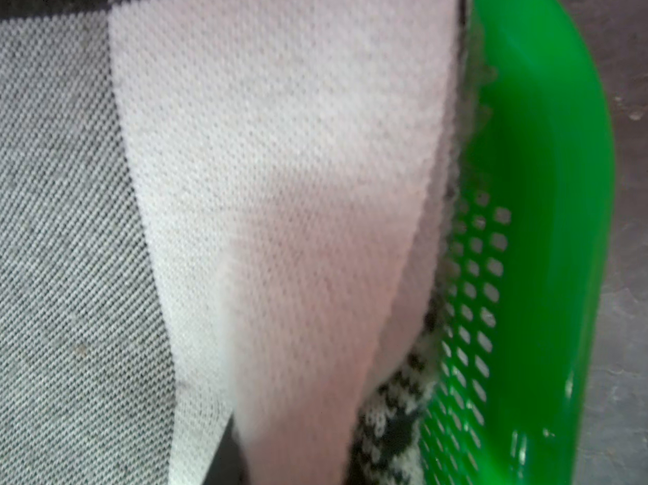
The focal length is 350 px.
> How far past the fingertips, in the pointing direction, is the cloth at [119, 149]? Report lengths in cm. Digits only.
1.0
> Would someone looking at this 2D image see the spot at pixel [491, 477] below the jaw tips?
yes
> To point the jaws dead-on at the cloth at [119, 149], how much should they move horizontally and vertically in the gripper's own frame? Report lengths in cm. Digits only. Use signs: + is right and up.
[-3.6, 6.4]
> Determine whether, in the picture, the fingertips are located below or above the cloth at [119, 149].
below
